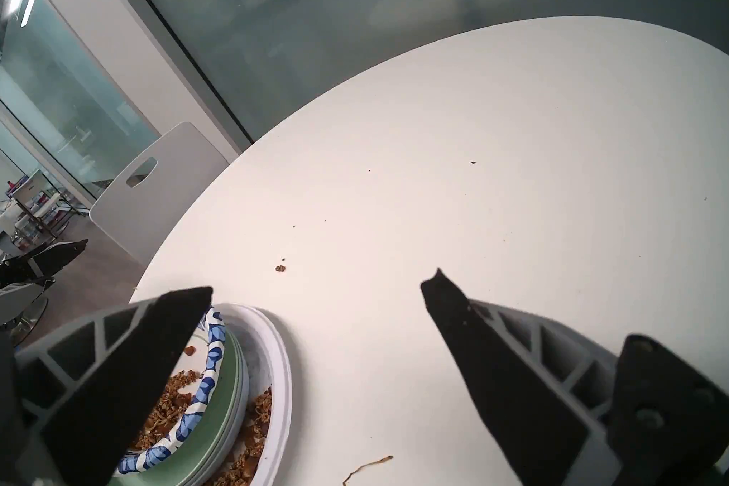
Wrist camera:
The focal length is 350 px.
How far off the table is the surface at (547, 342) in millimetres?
173
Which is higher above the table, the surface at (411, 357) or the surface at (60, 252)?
surface at (60, 252)
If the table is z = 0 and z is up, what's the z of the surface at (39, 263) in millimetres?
171
